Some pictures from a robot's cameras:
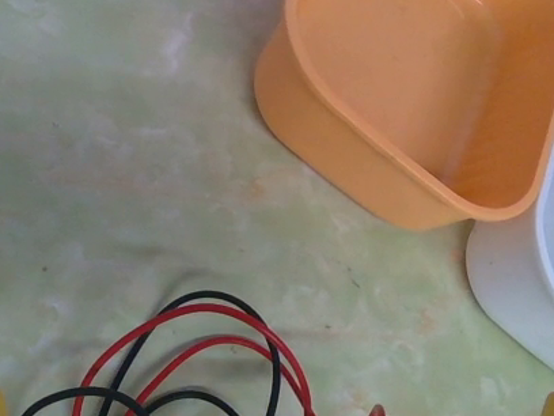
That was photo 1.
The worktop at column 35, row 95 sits 24 cm from the camera.
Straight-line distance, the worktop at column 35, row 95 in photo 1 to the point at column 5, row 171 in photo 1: 4 cm.
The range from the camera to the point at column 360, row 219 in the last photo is 30 cm.
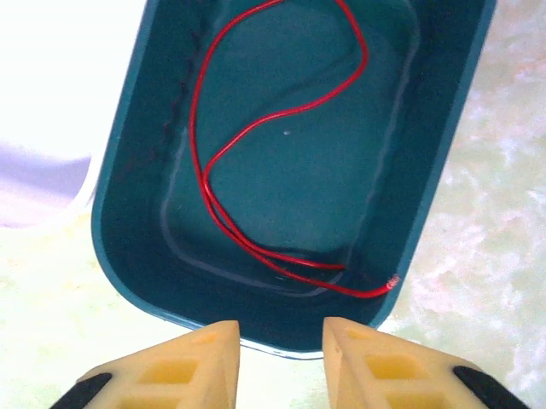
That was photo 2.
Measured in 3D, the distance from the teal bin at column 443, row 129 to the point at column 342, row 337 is 13 cm.
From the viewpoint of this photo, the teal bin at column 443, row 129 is 16 cm away.
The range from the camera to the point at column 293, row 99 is 23 cm.
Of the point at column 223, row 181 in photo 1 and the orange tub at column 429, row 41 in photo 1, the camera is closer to the point at column 223, row 181 in photo 1.
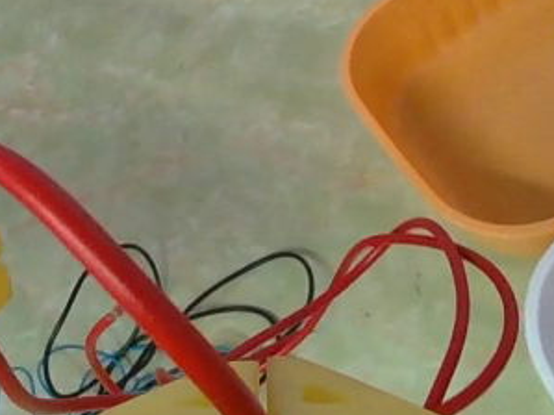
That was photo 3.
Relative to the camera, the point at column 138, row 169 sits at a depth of 50 cm.
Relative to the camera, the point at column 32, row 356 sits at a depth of 47 cm.
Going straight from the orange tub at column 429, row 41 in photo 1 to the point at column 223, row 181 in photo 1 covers 20 cm.
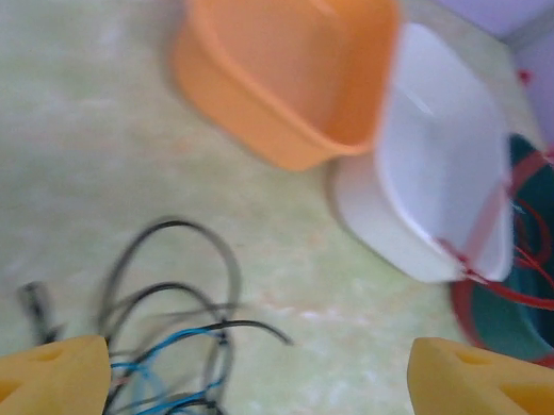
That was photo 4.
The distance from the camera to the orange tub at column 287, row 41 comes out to 39 cm.
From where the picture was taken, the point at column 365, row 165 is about 31 cm away.
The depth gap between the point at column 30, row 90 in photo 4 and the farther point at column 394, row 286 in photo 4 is 13 cm.
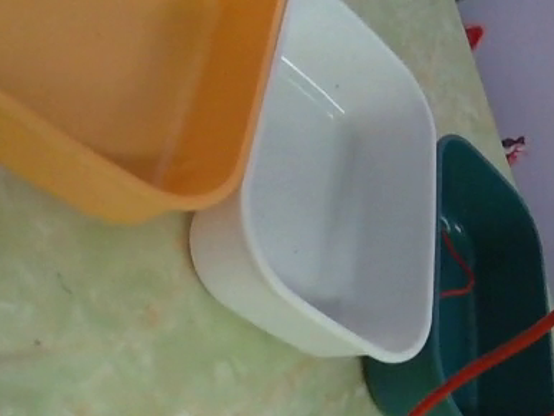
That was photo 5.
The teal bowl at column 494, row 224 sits 55 cm from the camera.
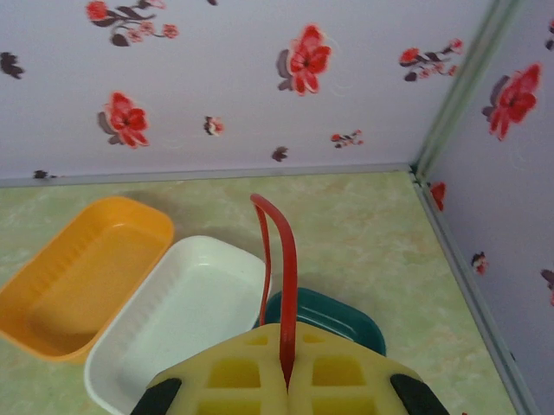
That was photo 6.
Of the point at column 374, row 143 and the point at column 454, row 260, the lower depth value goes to the point at column 454, row 260.
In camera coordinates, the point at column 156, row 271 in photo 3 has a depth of 46 cm.
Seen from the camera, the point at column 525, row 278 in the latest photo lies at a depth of 49 cm.
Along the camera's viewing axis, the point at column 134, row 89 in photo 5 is 34 cm out.
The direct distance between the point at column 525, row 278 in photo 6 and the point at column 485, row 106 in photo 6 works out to 28 cm.
